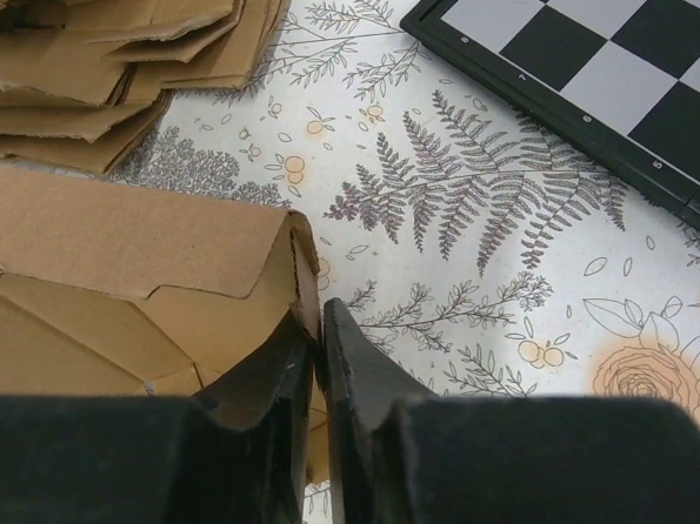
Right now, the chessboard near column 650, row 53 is 8.0 inches from the gripper tips.
